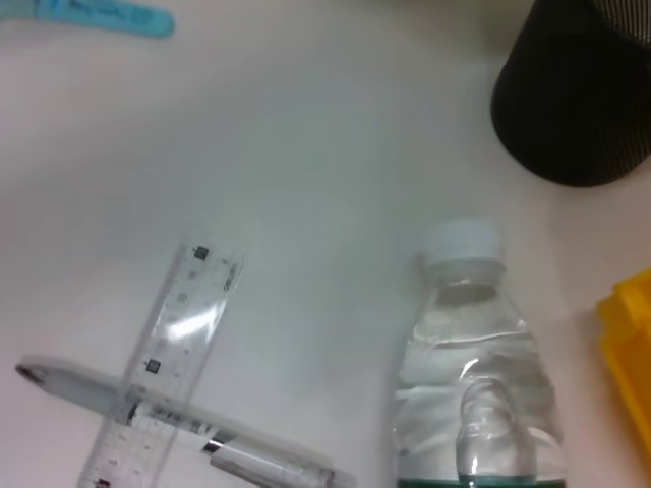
Q: i need the depth for the bottle located at (470, 347)
I need it in centimetres. Answer in a sentence.
A: From the viewpoint of this photo, the bottle located at (470, 347) is 23.4 centimeters away.
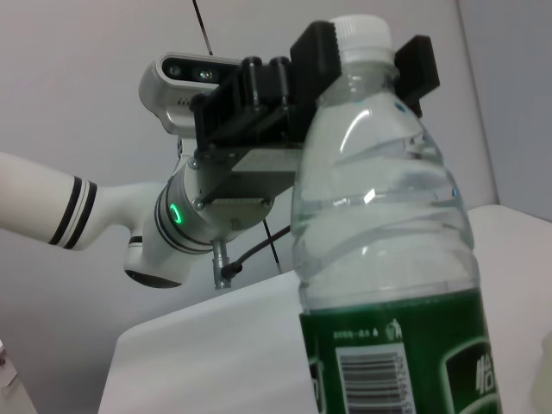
Q: i need the depth for the spot at (118, 146)
I need it in centimetres. Answer in a sentence.
A: From the viewpoint of this photo, the spot at (118, 146) is 72.8 centimeters away.
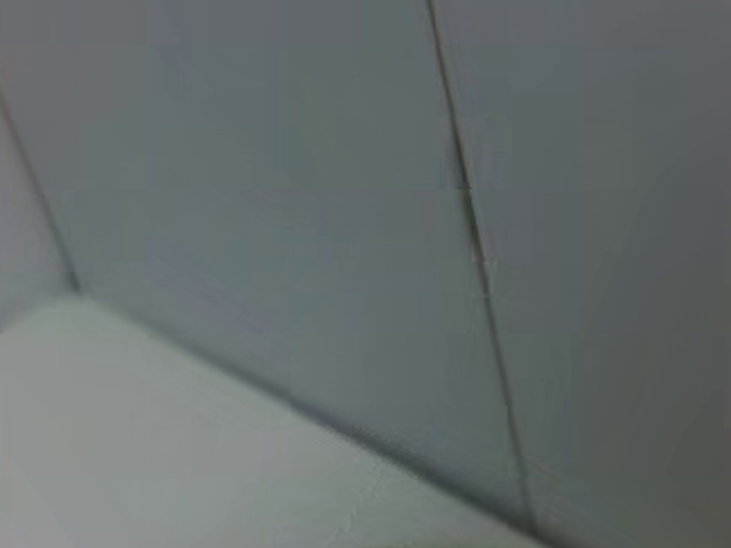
Q: i need the depth for the spot at (393, 418)
I need it in centimetres. Answer in a sentence.
A: From the viewpoint of this photo, the spot at (393, 418) is 66.9 centimeters away.
